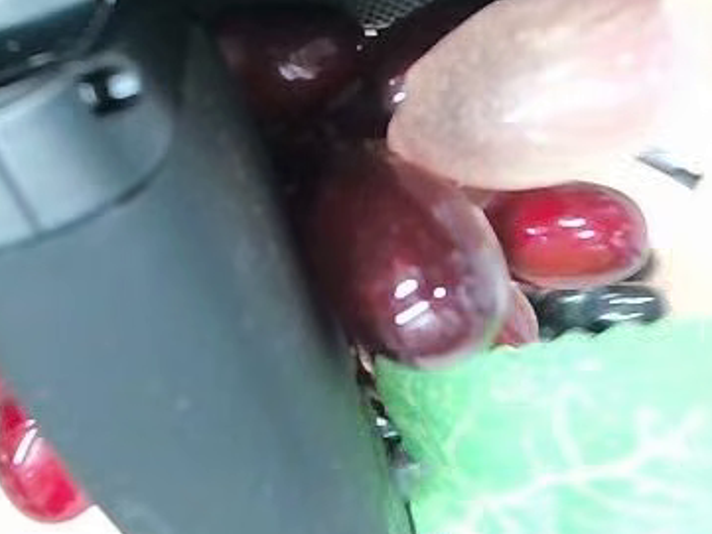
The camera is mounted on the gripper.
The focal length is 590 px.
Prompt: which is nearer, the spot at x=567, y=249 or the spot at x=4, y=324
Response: The spot at x=4, y=324.

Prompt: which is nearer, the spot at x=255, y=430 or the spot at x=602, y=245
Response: The spot at x=255, y=430.

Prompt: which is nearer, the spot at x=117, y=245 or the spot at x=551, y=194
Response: The spot at x=117, y=245.

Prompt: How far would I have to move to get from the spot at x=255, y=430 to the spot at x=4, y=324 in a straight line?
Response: Around 2.9cm.

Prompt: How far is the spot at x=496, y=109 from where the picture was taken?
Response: Around 7.3cm.

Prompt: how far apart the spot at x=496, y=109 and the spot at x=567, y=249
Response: Around 3.6cm.

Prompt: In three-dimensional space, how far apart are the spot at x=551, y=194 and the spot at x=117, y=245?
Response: Around 7.0cm.

